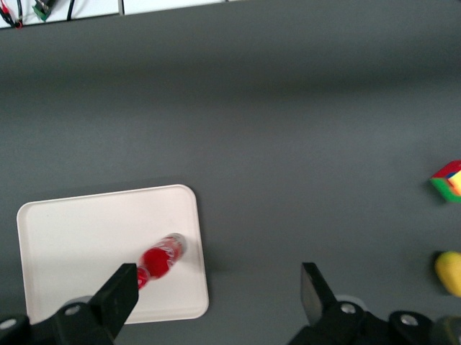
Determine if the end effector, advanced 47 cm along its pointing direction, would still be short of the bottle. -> No.
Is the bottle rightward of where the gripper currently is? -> No.
